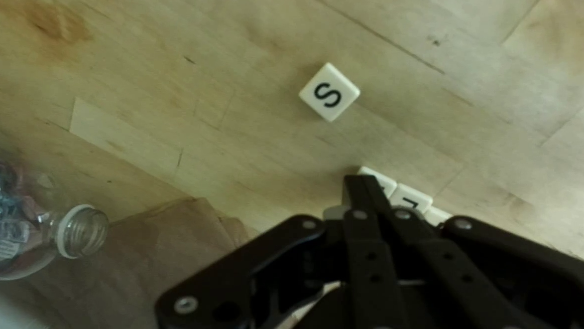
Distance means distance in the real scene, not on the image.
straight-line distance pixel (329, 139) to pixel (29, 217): 16 cm.
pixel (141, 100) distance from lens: 18 cm.
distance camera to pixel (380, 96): 15 cm.
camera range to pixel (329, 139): 17 cm.
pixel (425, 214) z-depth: 18 cm.
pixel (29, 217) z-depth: 19 cm.
